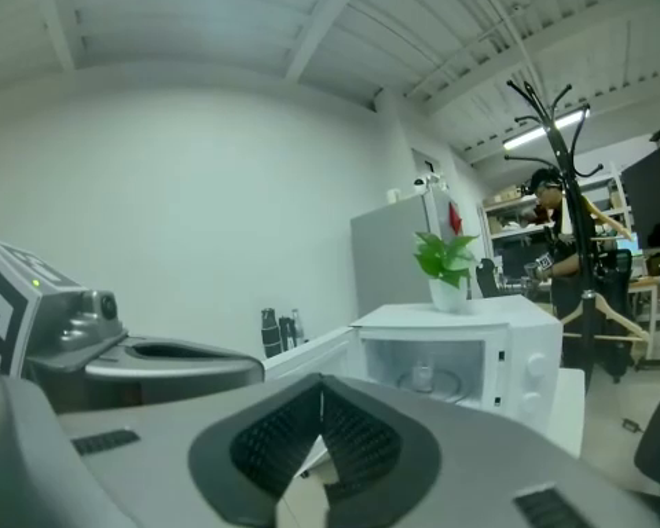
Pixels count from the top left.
Input: Compare the depth of pixel (279, 296) and pixel (333, 358); which is closer to the camera?
Output: pixel (333, 358)
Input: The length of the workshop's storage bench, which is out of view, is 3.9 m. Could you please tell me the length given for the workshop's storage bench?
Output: It is 3.9 m.
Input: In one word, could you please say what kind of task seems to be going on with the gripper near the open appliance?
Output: Manipulation
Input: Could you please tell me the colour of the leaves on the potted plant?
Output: The leaves are green.
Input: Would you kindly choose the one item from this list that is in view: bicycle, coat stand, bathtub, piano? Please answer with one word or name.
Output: Coat-stand
Input: Taking depth into account, what's the distance between the microwave @ (475, 351) and pixel (333, 358)?
Output: 41.0 centimeters
Input: Could you estimate how far the microwave @ (475, 351) is from the camera?
Output: 49.0 centimeters
Input: how much farther is pixel (201, 169) compared to pixel (442, 347)
Output: 36.9 centimeters
